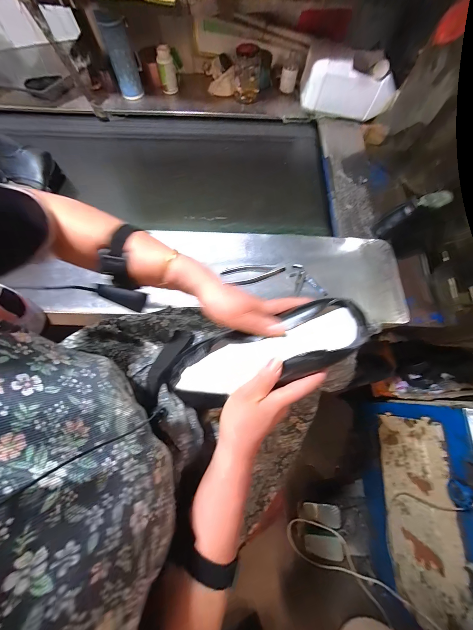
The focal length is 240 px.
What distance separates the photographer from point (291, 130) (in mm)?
797

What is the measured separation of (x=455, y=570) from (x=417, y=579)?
0.180 metres

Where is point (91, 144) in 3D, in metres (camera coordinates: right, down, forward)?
(-0.467, -0.551, 0.773)

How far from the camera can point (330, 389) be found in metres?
0.521

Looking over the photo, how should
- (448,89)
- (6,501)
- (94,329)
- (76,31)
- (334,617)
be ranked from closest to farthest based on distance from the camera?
(6,501)
(94,329)
(448,89)
(76,31)
(334,617)

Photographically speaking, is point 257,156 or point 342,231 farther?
point 257,156

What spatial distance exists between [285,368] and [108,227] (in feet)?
0.906

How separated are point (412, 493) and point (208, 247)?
961 millimetres

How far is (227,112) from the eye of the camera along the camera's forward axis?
807 mm

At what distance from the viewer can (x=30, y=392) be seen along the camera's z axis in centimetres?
15.9

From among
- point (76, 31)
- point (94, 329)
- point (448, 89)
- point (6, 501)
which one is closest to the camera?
point (6, 501)

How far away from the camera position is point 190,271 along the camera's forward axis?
0.957 feet

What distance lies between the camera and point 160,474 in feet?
0.747

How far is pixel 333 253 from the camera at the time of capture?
59.2 centimetres

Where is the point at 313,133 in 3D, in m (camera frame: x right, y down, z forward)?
(0.267, -0.626, 0.827)

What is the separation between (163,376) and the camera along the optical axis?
0.341 meters

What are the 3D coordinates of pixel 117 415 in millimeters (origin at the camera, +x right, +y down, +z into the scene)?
(-102, 86, 205)

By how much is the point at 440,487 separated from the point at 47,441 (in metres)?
0.920

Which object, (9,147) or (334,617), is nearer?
(9,147)

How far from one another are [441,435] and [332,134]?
1006 millimetres

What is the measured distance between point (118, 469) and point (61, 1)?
0.940 meters

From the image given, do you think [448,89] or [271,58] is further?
[271,58]

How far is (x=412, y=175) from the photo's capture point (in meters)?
0.745
